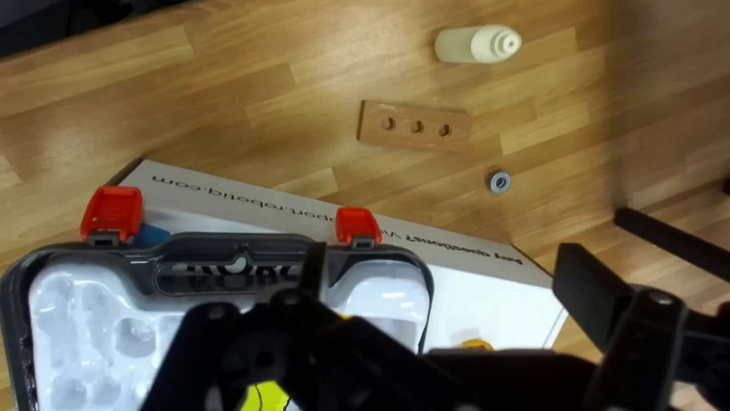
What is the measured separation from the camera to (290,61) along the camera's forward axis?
0.382 meters

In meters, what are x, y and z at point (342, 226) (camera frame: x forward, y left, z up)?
(0.321, 0.017, -0.015)

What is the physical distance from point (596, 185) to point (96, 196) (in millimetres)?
520

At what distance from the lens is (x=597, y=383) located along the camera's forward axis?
0.077 metres

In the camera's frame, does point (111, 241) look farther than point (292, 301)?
Yes

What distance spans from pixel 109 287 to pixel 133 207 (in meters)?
0.060

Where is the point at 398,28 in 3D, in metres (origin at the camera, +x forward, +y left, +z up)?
(0.392, -0.032, 0.167)

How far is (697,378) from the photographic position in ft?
0.379

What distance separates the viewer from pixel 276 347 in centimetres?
11.4

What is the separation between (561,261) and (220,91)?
1.074 ft

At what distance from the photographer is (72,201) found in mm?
387

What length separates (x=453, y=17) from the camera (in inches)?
15.62

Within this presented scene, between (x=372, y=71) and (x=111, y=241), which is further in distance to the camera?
(x=372, y=71)

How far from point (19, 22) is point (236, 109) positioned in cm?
18.5

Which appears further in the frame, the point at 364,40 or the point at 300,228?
the point at 364,40

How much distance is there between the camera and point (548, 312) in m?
0.417

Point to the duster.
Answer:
[265, 398]

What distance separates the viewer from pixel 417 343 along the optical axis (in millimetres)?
329
